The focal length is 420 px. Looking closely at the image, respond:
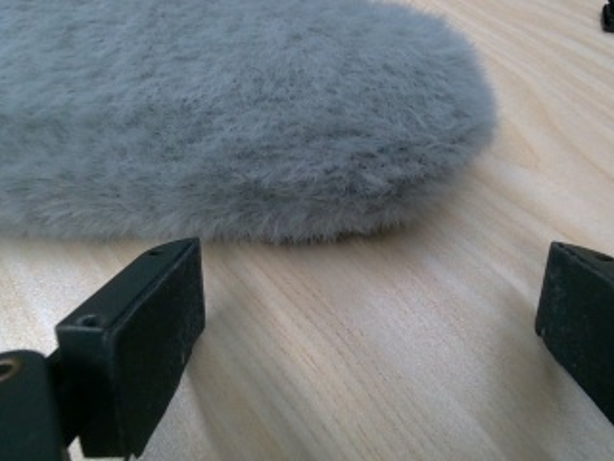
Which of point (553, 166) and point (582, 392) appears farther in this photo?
point (553, 166)

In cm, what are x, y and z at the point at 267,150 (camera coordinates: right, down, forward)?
(-0.7, -1.5, 7.9)

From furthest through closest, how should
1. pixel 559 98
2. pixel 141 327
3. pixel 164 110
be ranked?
pixel 559 98 > pixel 164 110 > pixel 141 327

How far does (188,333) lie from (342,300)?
39mm

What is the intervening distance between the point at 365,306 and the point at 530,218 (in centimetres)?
5.4

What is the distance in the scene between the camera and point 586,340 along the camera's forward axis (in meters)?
0.07

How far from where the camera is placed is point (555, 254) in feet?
0.25

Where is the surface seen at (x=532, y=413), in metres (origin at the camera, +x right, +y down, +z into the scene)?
(0.050, 0.041, 0.089)

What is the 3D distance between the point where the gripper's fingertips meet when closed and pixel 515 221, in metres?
0.04

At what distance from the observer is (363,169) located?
0.259 ft

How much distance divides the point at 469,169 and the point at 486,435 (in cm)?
7.2

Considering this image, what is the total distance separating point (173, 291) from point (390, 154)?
4.6cm

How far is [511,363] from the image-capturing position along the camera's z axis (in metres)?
0.09

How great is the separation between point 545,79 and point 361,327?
0.358ft

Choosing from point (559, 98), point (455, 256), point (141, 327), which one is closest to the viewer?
point (141, 327)

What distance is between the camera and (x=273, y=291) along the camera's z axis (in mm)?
106

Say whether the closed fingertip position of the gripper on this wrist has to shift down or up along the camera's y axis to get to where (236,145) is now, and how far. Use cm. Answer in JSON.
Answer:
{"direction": "up", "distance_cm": 2.2}

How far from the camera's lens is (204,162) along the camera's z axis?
8.2cm

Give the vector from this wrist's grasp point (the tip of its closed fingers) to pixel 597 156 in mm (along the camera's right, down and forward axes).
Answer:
(74, -29, 11)

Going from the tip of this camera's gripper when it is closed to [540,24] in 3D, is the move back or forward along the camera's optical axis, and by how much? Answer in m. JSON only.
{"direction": "forward", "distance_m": 0.041}

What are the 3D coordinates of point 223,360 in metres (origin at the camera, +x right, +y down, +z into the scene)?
(-0.019, 0.030, 0.098)

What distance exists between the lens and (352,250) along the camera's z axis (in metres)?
0.11

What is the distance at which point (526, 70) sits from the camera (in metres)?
0.14

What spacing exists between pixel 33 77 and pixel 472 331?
11.3 centimetres

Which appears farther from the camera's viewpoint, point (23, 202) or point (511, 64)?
point (511, 64)

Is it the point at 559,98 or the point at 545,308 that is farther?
the point at 559,98

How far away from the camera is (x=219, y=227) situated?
0.319 ft
